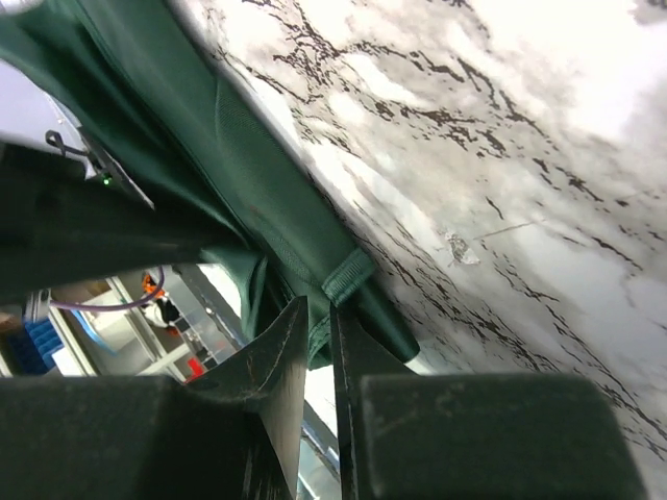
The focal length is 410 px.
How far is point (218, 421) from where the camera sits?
46 millimetres

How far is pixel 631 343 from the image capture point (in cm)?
6.9

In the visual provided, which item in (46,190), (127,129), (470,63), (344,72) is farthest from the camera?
(127,129)

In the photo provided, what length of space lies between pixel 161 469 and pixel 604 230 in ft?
0.218

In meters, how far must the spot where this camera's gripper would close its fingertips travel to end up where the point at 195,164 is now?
0.087

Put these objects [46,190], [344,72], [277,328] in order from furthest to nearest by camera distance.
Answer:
[46,190] > [277,328] > [344,72]

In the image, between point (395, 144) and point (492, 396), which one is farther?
point (395, 144)

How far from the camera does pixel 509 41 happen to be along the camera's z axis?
0.190ft

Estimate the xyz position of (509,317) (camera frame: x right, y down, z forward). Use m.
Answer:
(0.038, 0.014, 0.090)

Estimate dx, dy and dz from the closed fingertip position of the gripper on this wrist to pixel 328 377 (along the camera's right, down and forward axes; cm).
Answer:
(0.2, 5.5, 9.3)

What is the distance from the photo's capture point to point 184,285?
0.547 meters

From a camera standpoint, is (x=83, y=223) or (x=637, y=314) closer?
(x=637, y=314)

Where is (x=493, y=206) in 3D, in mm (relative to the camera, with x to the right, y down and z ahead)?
(29, -8, 77)

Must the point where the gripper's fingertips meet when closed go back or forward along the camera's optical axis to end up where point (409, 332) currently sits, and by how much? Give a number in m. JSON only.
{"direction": "back", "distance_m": 0.021}

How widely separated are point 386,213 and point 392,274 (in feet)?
0.073

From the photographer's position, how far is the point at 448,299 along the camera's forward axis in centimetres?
10.4

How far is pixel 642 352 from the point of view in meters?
0.068

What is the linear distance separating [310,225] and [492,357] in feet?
0.208

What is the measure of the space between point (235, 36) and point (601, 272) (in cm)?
10.8

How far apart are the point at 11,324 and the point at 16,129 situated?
6.592ft

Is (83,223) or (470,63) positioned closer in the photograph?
(470,63)

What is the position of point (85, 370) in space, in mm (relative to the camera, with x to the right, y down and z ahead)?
(-1226, 579, 1982)

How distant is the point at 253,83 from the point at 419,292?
0.077 m

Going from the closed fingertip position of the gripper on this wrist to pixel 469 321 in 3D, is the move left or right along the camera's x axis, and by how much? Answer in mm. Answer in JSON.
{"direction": "right", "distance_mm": 39}

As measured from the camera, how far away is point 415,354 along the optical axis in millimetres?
128

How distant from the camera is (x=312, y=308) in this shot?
15.5cm

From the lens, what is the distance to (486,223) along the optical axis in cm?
8.0
